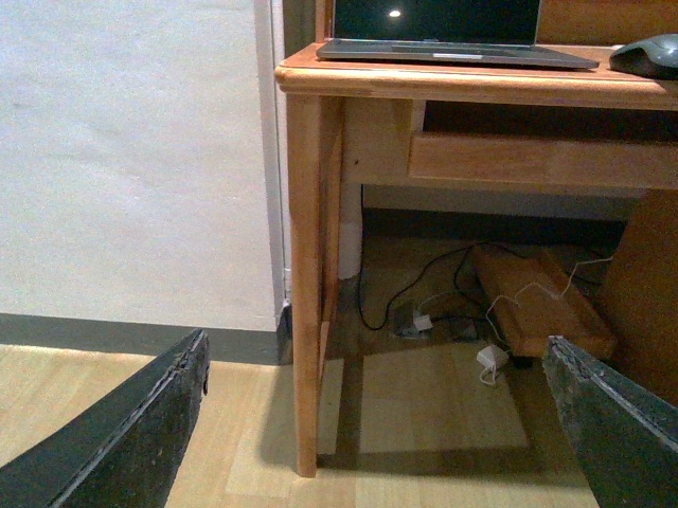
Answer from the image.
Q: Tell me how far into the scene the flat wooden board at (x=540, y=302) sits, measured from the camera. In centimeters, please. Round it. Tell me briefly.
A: The distance from the camera to the flat wooden board at (x=540, y=302) is 112 cm.
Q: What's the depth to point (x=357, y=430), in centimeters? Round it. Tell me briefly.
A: The camera sees point (x=357, y=430) at a depth of 89 cm.
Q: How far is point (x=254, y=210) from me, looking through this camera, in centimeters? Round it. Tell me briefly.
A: The z-distance from the camera to point (x=254, y=210) is 83 cm.
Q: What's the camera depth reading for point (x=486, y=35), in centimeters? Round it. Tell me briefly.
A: From the lens, point (x=486, y=35) is about 60 cm away.
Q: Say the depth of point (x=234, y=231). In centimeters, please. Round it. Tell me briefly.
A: The distance between the lens and point (x=234, y=231) is 86 cm.
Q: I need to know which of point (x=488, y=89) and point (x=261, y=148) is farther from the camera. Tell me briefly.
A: Of point (x=488, y=89) and point (x=261, y=148), the more remote from the camera is point (x=261, y=148).
